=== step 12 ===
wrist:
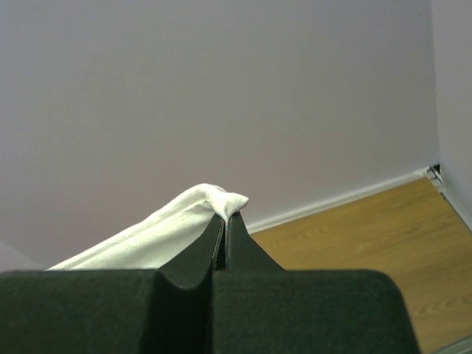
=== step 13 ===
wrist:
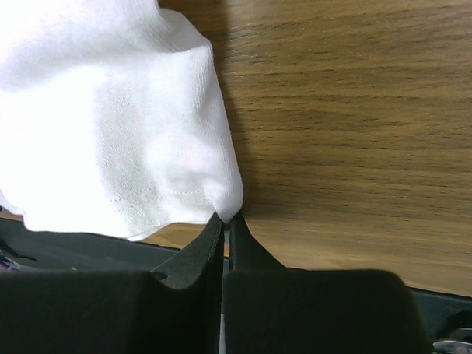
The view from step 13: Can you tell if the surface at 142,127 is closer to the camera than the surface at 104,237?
yes
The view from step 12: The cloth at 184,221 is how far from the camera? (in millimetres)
161mm
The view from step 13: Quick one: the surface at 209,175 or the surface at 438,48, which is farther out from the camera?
the surface at 209,175
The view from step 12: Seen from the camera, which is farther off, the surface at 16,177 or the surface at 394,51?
the surface at 16,177
